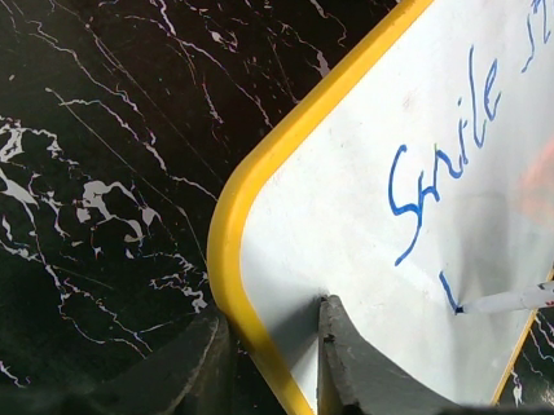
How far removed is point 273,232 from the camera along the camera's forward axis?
12.1 centimetres

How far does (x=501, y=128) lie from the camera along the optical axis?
235 mm

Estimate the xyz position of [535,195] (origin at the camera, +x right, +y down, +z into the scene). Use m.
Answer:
(0.151, -0.007, 0.295)

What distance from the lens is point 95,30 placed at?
0.292 meters

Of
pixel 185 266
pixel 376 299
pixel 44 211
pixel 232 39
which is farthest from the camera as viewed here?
pixel 232 39

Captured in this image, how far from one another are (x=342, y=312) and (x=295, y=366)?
0.025 meters

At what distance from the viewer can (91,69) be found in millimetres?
284

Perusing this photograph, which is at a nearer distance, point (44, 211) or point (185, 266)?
point (44, 211)

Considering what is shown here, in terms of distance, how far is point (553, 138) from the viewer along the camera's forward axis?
306 mm

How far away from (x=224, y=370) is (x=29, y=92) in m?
0.217

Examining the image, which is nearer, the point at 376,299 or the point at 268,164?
the point at 268,164

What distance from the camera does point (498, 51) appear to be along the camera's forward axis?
0.215 meters

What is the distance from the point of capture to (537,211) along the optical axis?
30.5 cm

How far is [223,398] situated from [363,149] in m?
0.079

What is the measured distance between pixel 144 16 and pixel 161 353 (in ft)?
0.865

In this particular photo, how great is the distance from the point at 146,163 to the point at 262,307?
18.3 cm

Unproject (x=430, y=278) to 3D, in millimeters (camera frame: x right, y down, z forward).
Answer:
(61, 28, 199)

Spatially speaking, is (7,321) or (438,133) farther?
(7,321)

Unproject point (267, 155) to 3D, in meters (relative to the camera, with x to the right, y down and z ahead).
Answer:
(-0.002, -0.012, 0.115)

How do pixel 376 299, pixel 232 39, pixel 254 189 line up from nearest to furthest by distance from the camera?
pixel 254 189, pixel 376 299, pixel 232 39

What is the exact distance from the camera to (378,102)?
14.9 cm

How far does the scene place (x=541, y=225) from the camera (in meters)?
0.318

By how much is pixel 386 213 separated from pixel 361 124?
0.112 feet
